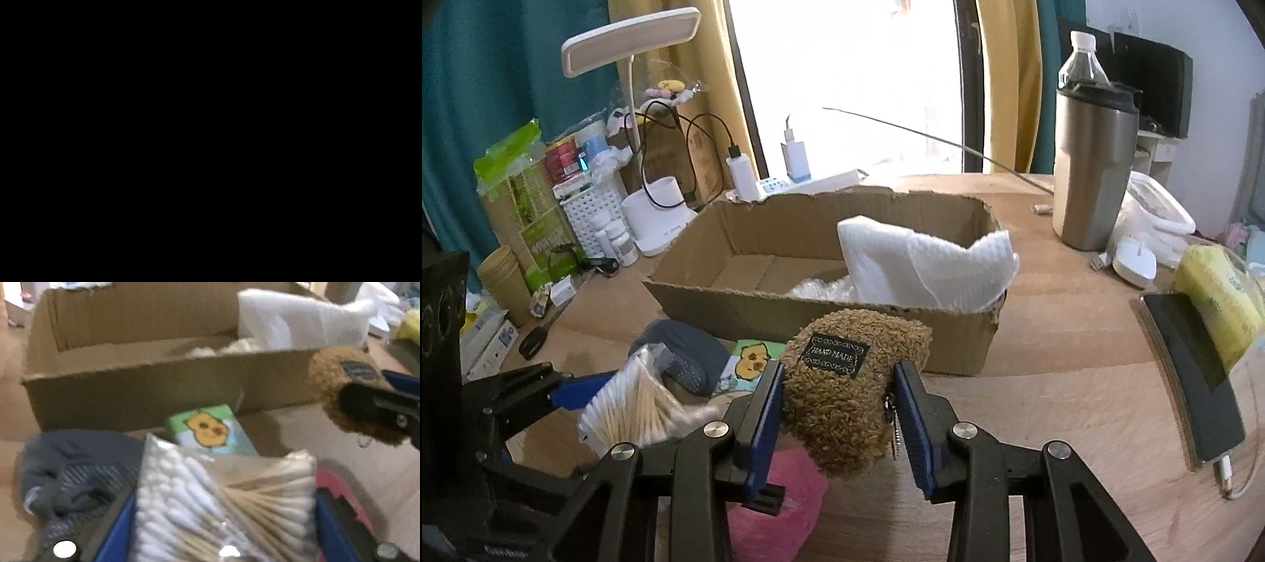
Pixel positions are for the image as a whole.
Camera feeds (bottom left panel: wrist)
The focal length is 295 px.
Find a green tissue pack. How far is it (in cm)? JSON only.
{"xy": [212, 434], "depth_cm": 18.6}
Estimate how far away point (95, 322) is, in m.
0.246
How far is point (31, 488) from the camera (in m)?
0.136
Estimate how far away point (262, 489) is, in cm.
11.2
